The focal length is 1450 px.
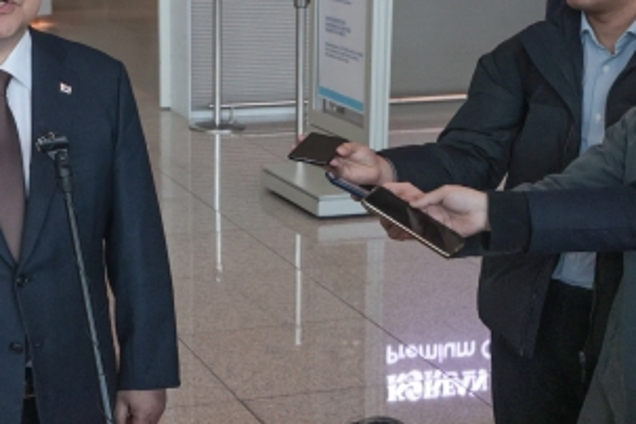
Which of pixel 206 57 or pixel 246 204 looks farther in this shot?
pixel 206 57

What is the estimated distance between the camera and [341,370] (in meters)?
5.16

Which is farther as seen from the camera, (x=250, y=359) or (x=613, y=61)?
(x=250, y=359)

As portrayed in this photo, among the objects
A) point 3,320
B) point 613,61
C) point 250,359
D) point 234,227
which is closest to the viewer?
point 3,320

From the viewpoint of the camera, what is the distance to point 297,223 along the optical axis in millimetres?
7266

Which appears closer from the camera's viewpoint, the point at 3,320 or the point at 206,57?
the point at 3,320

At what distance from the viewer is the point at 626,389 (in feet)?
8.73

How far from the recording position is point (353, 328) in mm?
5637

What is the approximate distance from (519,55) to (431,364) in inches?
87.6

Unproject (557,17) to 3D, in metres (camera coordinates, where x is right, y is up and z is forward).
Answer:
(0.51, 0.41, 3.12)

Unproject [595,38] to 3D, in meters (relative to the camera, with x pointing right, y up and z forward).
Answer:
(0.59, 0.37, 3.11)

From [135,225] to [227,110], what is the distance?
7.29 metres

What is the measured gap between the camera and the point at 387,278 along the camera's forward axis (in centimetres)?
636

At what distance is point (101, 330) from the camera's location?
2.50 m

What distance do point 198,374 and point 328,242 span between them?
1.92 m

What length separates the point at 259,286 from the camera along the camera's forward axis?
6178 millimetres

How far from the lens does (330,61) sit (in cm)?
776

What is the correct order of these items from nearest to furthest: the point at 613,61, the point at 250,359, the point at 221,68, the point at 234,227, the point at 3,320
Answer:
the point at 3,320, the point at 613,61, the point at 250,359, the point at 234,227, the point at 221,68

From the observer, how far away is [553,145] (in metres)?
3.14

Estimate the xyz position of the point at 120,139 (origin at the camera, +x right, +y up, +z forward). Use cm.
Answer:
(-37, 14, 271)

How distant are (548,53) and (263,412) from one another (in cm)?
206

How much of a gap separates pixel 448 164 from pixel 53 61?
3.05 feet

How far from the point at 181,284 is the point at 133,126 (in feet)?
11.4
